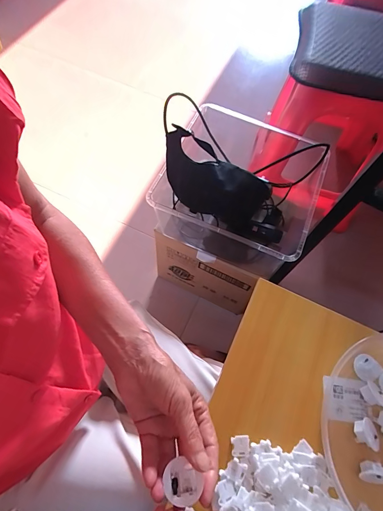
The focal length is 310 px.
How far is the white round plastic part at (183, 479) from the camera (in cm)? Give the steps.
Edges: (183, 456), (183, 508)
Real size: about 4.3 cm
Size in pixels = 508 - 456 = 52 px
Depth = focal length * real size / size in pixels = 310 * 4.3 / 52 = 25.6 cm
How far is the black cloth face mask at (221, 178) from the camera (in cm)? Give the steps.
Edges: (166, 135), (266, 200)
Real size: about 22.2 cm
Size in pixels = sqrt((266 - 166)^2 + (200 - 135)^2) = 119 px
Depth = focal length * real size / size in pixels = 310 * 22.2 / 119 = 57.8 cm
